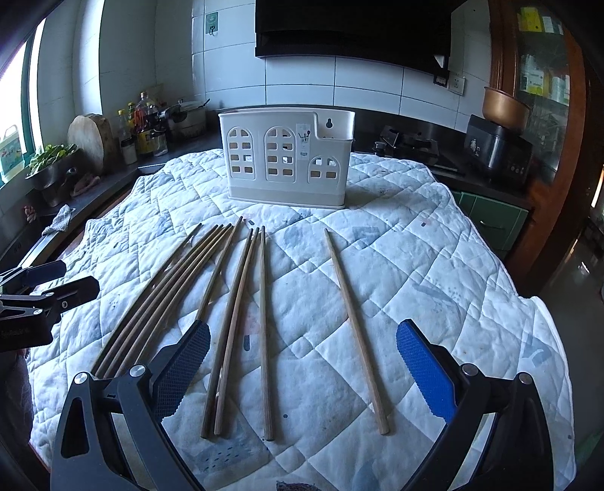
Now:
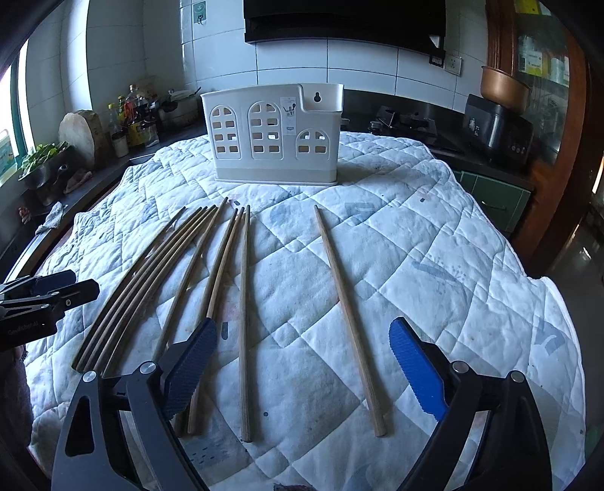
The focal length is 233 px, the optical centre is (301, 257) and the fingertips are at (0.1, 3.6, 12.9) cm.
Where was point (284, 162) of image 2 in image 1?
[296, 185]
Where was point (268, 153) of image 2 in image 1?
[282, 176]
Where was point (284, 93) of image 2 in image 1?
[300, 120]
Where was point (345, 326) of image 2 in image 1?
[354, 340]
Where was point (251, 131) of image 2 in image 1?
[267, 154]
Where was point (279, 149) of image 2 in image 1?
[292, 173]
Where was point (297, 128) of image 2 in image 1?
[310, 154]
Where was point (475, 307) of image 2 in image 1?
[468, 325]
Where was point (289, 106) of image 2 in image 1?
[304, 133]
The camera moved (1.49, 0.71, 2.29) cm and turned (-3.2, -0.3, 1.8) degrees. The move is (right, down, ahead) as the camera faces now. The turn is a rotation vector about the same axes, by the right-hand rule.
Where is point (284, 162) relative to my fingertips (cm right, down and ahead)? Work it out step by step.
Match in image 1: (296, 185)
Lens distortion: too large to triangulate
Estimated depth ≈ 30.1 cm
Right of the camera ≈ -2.3 cm
Down from the camera ≈ -13.0 cm
From the fingertips = (right, down, depth) − fingertips = (-2.3, -13.0, 30.1) − (0.1, 3.6, 12.9) = (-2.4, -16.6, 17.2) cm
Between the fingers? no
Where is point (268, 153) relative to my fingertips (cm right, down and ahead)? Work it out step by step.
Match in image 1: (282, 176)
Lens distortion: too large to triangulate
Estimated depth ≈ 29.4 cm
Right of the camera ≈ -4.4 cm
Down from the camera ≈ -14.2 cm
From the fingertips = (right, down, depth) − fingertips = (-4.4, -14.2, 29.4) − (0.1, 3.6, 12.9) = (-4.5, -17.8, 16.5) cm
Between the fingers? no
